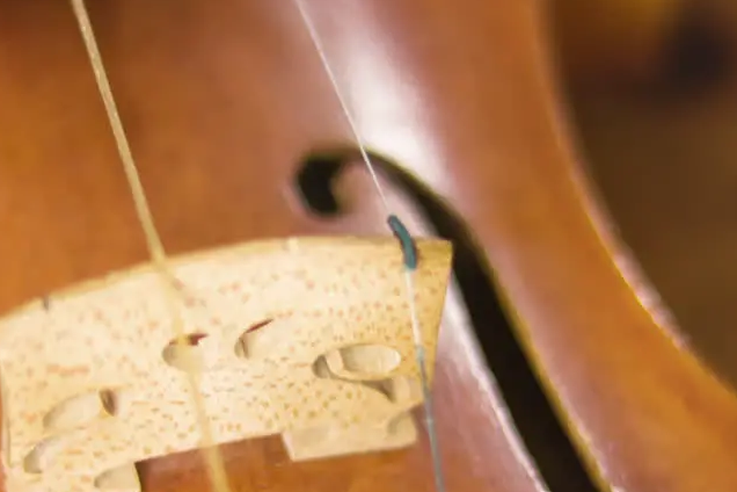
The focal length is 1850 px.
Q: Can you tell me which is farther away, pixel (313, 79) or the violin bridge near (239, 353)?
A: Pixel (313, 79), by depth.
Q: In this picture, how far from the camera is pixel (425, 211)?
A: The camera is 19.5 cm from pixel (425, 211).
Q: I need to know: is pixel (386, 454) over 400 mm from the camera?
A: no
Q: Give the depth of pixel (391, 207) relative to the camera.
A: I'd say 19.4 cm.
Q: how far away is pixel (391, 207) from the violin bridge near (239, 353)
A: Close to 3.5 cm.
